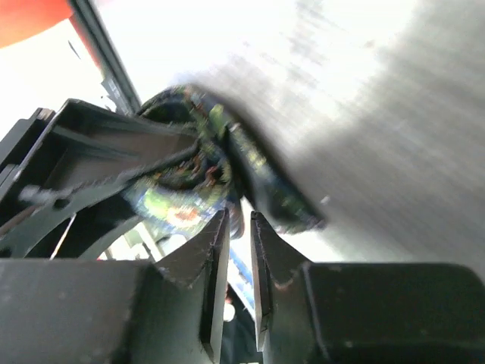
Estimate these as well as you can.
Question: What's the horizontal offset of the fabric at x=180, y=197 from the tool tip in this view? Tell me briefly.
Answer: From here, 30 mm to the left.

Question: How deep is the fabric at x=180, y=197 relative to the fingertips, in the gripper's pointing direction? Answer in a sentence.
Answer: That'd be 10 mm.

